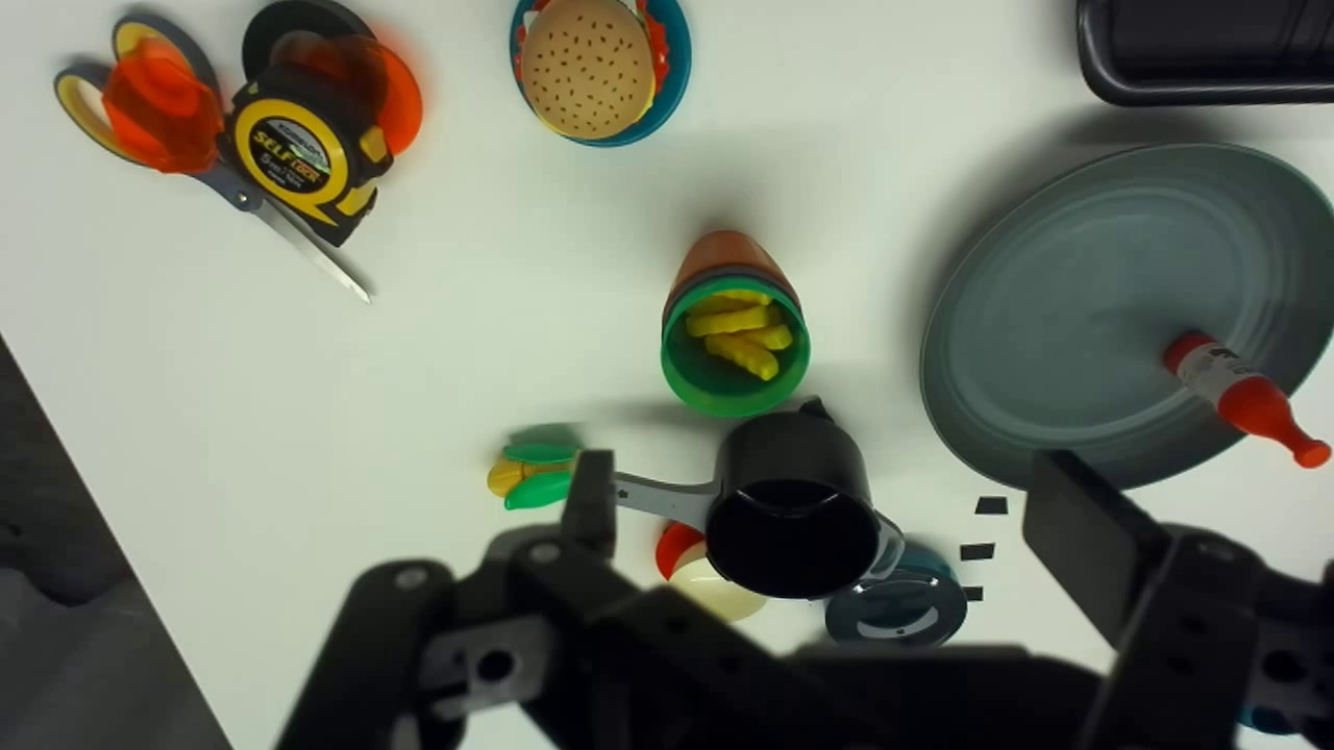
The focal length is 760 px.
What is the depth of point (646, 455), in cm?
59.1
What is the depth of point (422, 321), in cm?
53.0
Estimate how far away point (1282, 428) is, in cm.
40.3
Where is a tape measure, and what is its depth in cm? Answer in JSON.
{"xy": [303, 136], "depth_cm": 39.0}
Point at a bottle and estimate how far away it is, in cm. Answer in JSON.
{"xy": [1215, 373], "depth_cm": 44.8}
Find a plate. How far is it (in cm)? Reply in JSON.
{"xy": [1169, 243], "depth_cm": 46.4}
